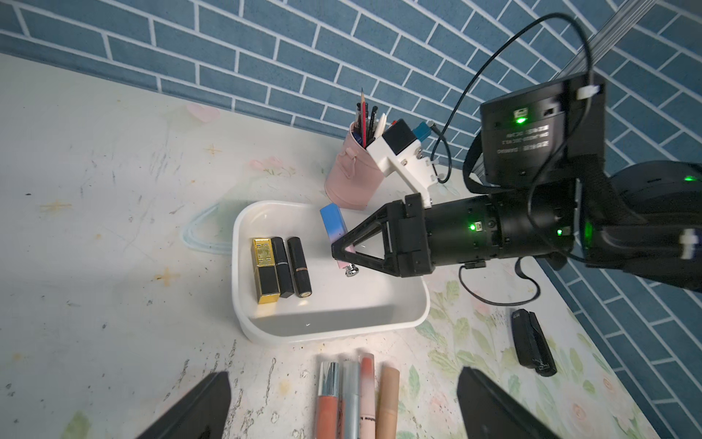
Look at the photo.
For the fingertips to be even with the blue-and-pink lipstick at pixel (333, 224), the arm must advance 6.6 in.
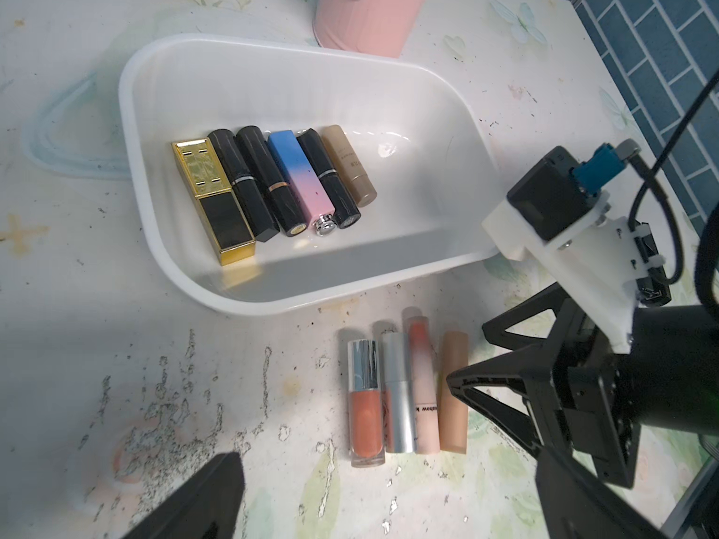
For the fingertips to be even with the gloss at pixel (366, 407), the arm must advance 3.5 in.
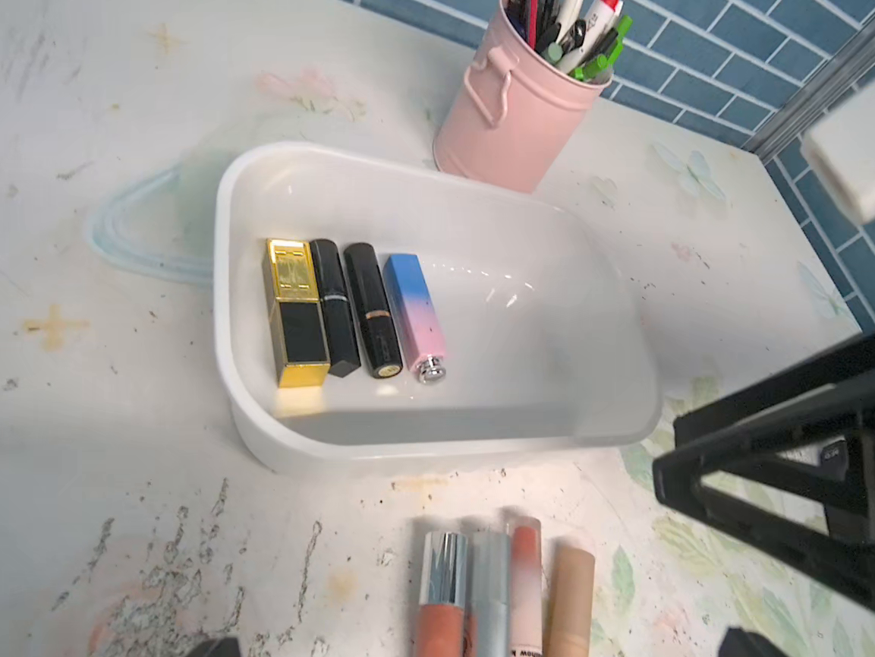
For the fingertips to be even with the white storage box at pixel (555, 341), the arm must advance 11.0 in.
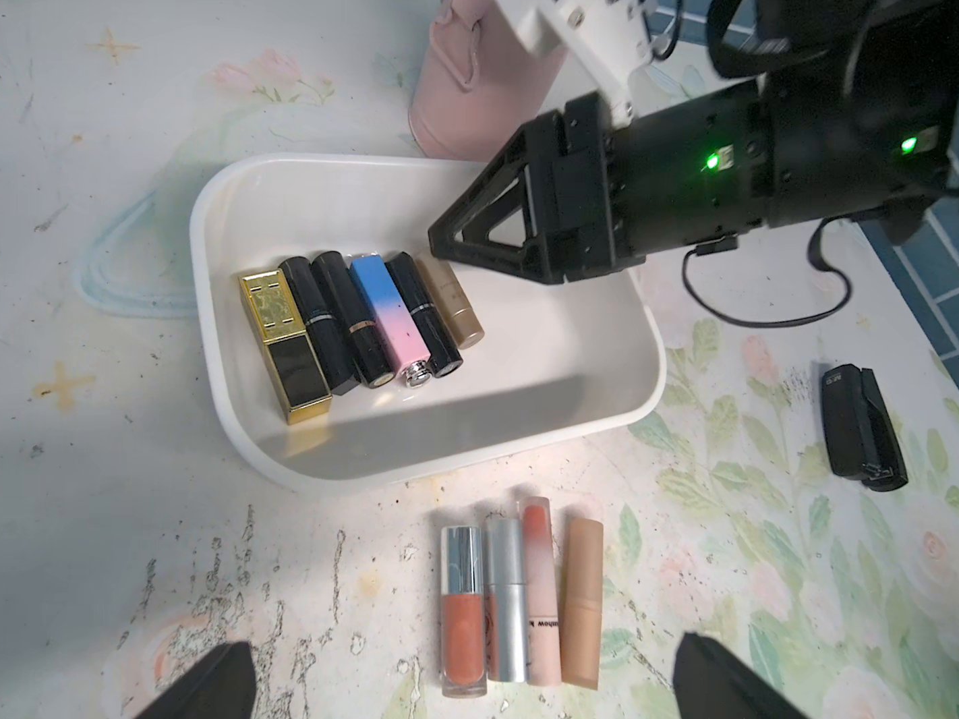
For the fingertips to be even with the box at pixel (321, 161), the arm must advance 7.9 in.
